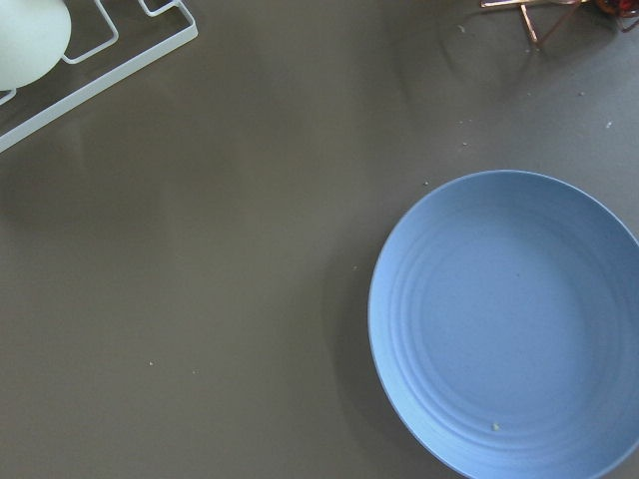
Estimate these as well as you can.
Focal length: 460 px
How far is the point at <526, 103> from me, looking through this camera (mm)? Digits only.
396
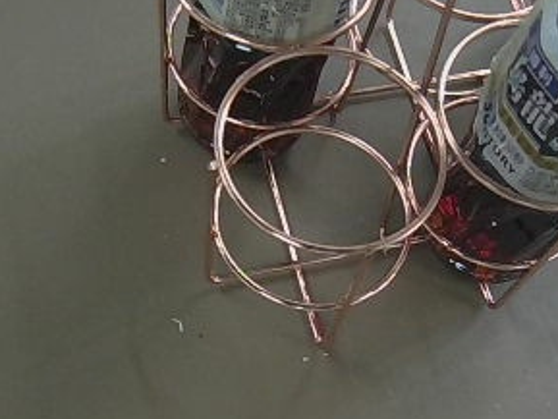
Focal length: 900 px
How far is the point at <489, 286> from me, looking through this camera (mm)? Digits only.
440
